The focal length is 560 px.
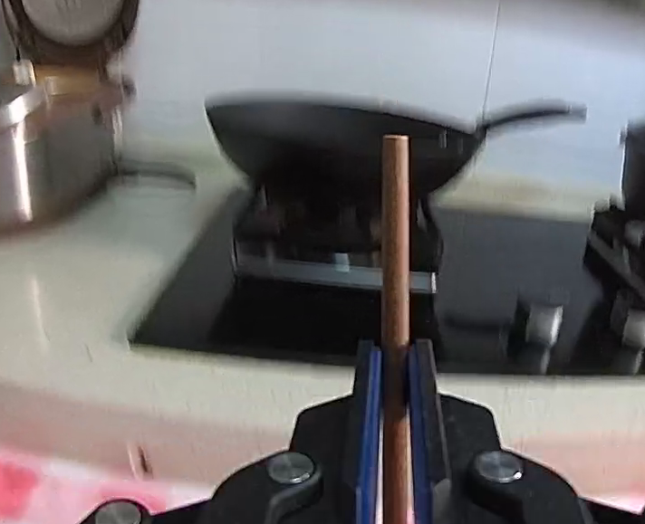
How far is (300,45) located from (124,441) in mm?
663

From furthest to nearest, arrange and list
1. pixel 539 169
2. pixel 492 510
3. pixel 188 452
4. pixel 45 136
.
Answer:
pixel 539 169 → pixel 45 136 → pixel 188 452 → pixel 492 510

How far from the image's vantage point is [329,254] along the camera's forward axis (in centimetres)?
57.7

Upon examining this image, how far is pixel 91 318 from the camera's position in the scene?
1.552 ft

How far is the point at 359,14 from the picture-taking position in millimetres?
811

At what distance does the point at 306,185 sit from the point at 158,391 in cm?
25.1

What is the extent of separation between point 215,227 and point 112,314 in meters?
0.21

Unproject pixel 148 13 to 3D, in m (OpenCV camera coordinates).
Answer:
(-0.297, -0.398, 0.823)

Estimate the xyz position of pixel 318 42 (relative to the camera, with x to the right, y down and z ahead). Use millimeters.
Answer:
(-12, -342, 832)

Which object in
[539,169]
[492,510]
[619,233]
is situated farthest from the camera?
[539,169]

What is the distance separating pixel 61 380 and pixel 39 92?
34.5 centimetres

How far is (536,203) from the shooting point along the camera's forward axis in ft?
2.87

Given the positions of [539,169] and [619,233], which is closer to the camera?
[619,233]

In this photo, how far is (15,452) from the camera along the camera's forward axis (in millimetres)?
422

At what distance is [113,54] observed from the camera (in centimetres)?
77.5

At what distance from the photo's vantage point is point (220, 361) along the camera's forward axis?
1.428 ft

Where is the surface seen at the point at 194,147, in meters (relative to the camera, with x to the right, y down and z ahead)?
(-0.218, -0.189, 0.912)

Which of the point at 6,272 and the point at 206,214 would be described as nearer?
the point at 6,272

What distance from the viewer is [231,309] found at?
1.645 feet

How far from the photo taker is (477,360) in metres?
0.46

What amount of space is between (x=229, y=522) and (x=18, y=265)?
57.6 cm

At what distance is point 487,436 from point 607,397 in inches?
15.31

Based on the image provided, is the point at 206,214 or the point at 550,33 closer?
the point at 206,214
